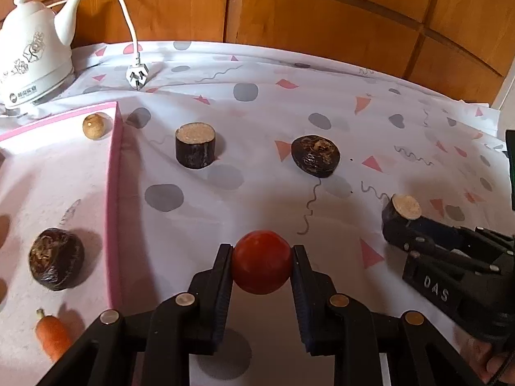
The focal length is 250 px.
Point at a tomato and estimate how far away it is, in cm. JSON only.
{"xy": [261, 262], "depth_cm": 10.3}
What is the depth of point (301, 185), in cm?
22.2
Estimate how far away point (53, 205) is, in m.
0.15
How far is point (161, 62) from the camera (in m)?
0.37
